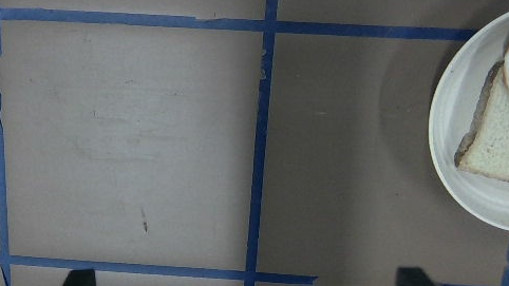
Of the right or left border of the picture, which does the plate near (x=504, y=204) sit nearer to?
Answer:
right
Does the right half of the photo contain less or more of the bread near (x=500, y=148) than the left half?
Answer:
more
